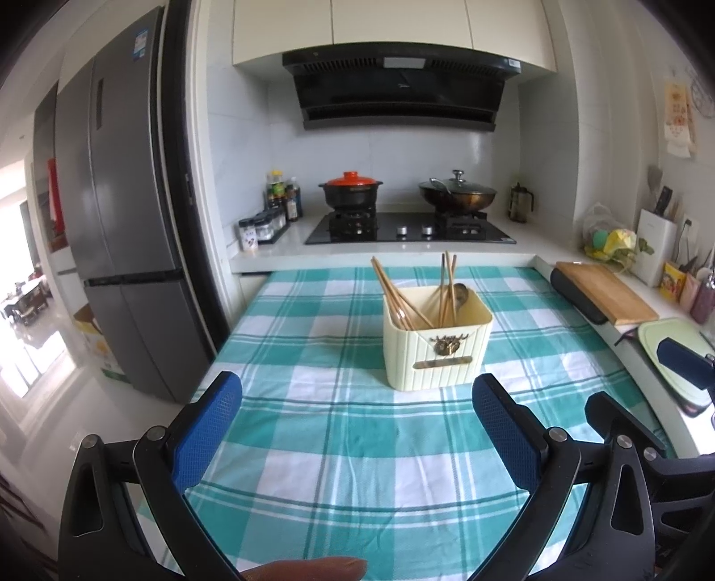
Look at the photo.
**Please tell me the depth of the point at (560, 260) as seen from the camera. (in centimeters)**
72.1 cm

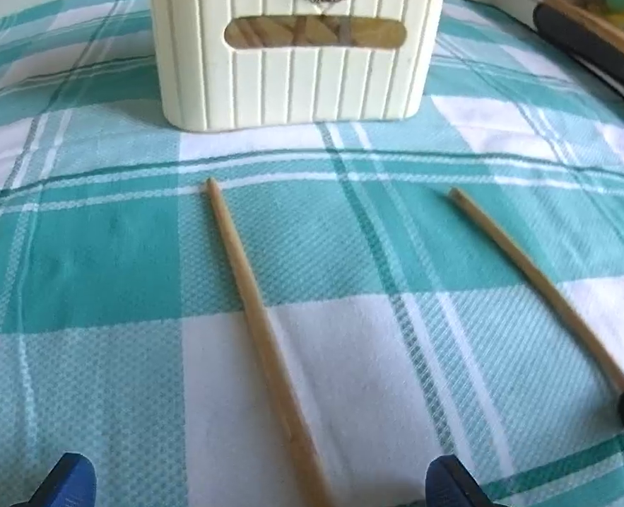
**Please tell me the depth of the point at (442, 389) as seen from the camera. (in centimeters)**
13.7 cm

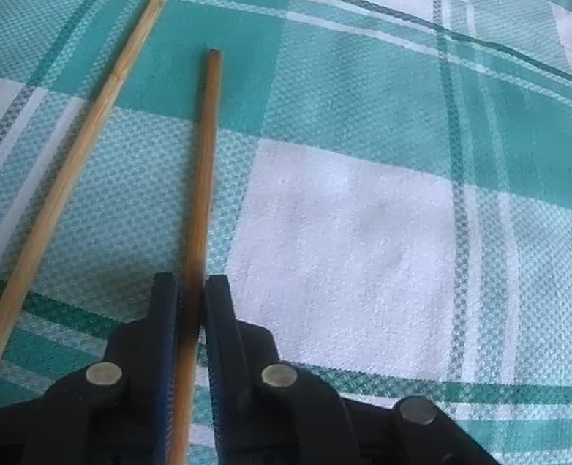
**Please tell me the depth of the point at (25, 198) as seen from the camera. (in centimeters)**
13.0 cm

